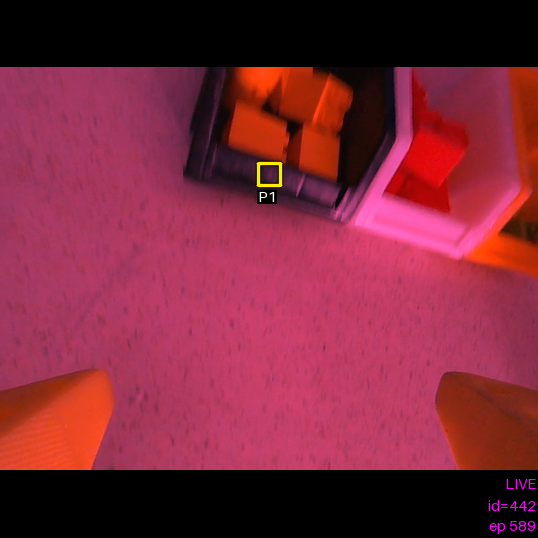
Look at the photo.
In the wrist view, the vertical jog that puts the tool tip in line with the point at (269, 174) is 3 cm up.
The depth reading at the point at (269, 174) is 21 cm.
